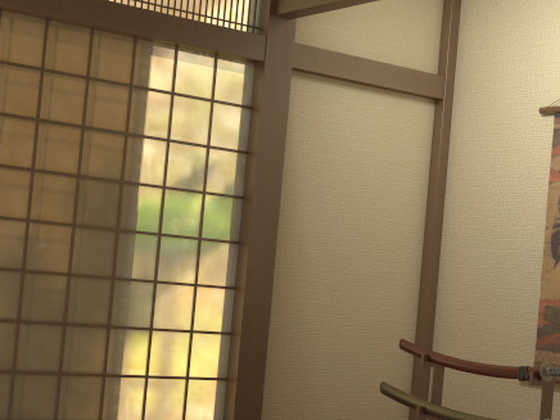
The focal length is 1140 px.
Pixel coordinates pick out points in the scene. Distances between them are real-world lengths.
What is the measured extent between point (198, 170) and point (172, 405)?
126 centimetres

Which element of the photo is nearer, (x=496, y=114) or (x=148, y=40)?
(x=148, y=40)

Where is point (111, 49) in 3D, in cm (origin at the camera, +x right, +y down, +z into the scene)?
(-86, -82, 578)

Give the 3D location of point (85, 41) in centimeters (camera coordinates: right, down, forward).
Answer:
(-98, -85, 569)

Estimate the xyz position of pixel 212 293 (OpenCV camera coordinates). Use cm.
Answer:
(-37, 45, 618)

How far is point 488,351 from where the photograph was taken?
6703 mm

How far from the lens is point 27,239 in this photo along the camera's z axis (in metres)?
5.50

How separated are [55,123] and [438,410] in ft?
7.85

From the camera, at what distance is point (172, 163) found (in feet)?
19.7

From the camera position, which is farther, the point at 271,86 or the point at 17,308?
the point at 271,86

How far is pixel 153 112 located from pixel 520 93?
2177mm

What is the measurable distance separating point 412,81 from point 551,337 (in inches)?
67.1

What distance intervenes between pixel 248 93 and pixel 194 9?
22.0 inches

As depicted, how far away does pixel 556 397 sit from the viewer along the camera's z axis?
630 cm

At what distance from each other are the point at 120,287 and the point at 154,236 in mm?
330

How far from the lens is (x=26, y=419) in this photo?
5.51 m

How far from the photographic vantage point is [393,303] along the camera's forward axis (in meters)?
6.96

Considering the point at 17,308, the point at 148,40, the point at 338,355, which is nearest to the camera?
the point at 17,308

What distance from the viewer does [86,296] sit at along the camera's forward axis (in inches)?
225

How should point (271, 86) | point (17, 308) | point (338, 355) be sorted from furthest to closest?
point (338, 355) → point (271, 86) → point (17, 308)

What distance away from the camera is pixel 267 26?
628cm

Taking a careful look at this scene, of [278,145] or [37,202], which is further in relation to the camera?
[278,145]

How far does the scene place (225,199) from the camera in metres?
6.23
